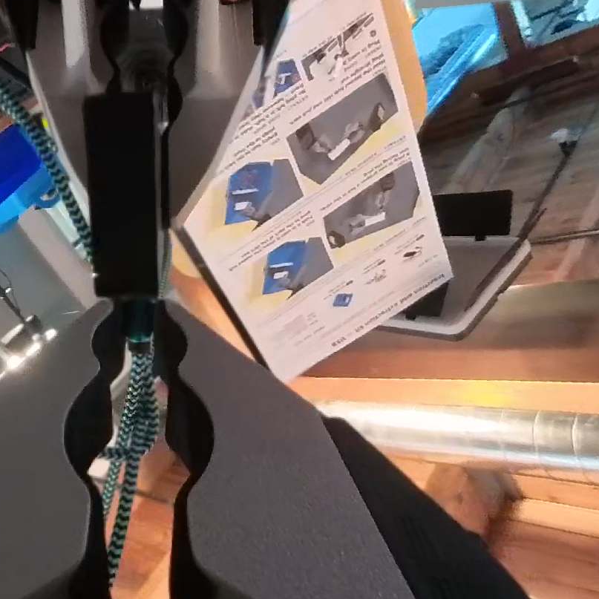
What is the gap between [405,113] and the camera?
2.472 ft

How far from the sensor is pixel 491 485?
313.9 cm

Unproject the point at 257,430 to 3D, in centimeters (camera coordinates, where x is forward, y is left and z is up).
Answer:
(9.3, 0.7, -2.1)

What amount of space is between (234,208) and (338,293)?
0.694 ft

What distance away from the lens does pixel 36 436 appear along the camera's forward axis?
3.26 inches

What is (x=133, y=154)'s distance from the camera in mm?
118

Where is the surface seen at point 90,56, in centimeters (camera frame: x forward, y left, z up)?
(14.7, 5.3, 6.1)

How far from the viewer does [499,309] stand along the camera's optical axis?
292.1cm

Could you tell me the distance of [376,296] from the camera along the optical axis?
0.880 metres

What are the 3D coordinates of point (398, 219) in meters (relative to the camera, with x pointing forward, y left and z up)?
(0.830, -0.111, 0.096)

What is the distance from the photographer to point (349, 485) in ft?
0.281

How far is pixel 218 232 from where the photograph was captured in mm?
710

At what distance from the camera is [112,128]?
0.117 metres
